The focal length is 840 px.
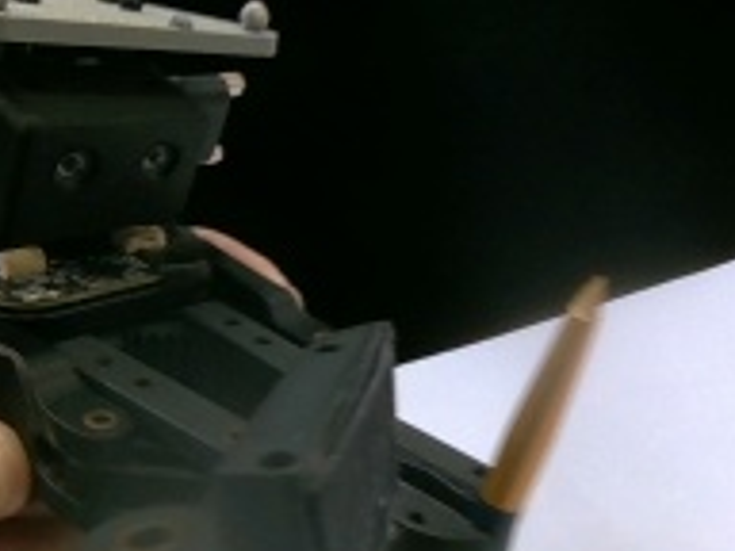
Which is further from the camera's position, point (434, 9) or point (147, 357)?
point (434, 9)

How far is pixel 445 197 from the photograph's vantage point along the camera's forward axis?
3.869 ft

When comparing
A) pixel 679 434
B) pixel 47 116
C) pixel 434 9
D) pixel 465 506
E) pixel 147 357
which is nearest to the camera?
pixel 465 506

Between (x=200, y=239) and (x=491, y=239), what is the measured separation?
1024 millimetres

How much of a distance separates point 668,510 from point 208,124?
0.28 meters

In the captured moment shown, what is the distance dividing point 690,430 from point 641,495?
61 millimetres

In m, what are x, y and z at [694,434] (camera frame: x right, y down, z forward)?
(0.176, 0.085, 0.422)

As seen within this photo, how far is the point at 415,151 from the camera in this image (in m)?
1.14

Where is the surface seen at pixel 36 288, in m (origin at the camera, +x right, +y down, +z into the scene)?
(-0.064, 0.003, 0.180)

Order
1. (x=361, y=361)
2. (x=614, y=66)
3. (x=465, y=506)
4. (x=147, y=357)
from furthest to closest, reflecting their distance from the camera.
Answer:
(x=614, y=66) > (x=147, y=357) > (x=465, y=506) > (x=361, y=361)

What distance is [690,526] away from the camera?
35.9 centimetres

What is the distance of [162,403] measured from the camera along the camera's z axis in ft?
0.50

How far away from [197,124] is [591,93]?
110.1 centimetres

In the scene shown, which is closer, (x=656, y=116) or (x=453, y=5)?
(x=453, y=5)

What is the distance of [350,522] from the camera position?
0.270ft

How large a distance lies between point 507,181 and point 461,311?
0.20 metres

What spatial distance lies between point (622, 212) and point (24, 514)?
1.20 meters

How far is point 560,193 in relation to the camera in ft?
4.07

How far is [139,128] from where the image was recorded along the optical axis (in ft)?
0.62

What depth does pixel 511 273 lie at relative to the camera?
1.25m

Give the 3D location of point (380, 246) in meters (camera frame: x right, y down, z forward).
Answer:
(0.024, -0.039, 1.164)

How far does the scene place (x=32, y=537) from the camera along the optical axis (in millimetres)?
199

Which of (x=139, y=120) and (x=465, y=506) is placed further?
(x=139, y=120)
